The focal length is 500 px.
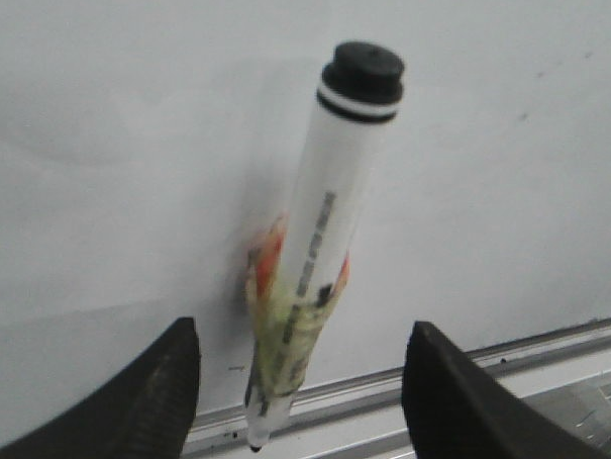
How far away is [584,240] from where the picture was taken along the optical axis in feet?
0.631

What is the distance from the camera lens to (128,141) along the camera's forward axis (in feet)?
0.338

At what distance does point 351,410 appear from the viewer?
251mm

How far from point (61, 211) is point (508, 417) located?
0.096 metres

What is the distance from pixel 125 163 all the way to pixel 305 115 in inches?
1.60

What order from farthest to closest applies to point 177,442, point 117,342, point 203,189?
point 117,342 > point 203,189 > point 177,442

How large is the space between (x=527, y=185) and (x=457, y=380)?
0.296 ft

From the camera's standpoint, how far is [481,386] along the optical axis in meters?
0.086

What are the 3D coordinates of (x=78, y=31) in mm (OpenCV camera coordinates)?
(-39, -34, 86)

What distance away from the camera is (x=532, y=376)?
0.286 meters

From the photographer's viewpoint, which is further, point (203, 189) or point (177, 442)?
point (203, 189)

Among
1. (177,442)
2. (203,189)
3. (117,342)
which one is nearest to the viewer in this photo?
(177,442)

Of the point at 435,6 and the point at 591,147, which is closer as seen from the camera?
the point at 435,6

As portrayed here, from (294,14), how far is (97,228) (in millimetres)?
65

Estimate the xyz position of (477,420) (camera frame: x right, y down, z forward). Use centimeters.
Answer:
(2.6, 2.9, 7.8)

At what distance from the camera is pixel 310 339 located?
131 mm

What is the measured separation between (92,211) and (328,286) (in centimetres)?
5.6

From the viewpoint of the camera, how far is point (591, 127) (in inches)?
5.80

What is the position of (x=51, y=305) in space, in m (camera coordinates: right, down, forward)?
(-0.064, 0.019, 0.128)

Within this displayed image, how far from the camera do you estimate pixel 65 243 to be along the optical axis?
0.116 metres

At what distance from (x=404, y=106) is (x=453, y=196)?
41 mm

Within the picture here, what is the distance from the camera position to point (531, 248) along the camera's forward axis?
0.184 metres
